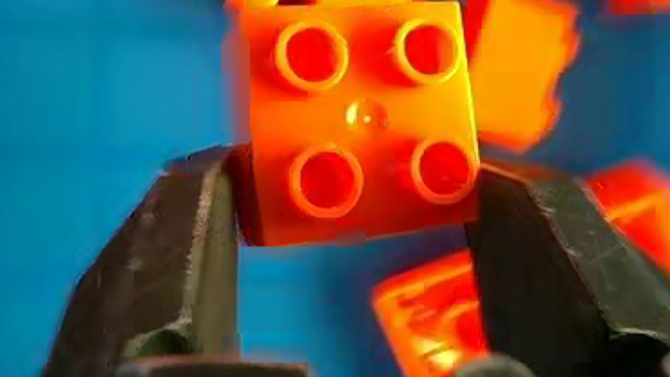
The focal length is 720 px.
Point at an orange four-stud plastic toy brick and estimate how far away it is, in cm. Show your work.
Location: (363, 104)
Edges: (355, 7), (367, 237)
Span in pixels = sqrt((367 - 355)**2 + (237 - 7)**2) = 230 px
Actual span ~ 3.3 cm
Distance = focal length * actual span / span in pixels = 720 * 3.3 / 230 = 10.3 cm
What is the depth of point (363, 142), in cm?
10.0
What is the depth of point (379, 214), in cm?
10.0
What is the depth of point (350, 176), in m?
0.099
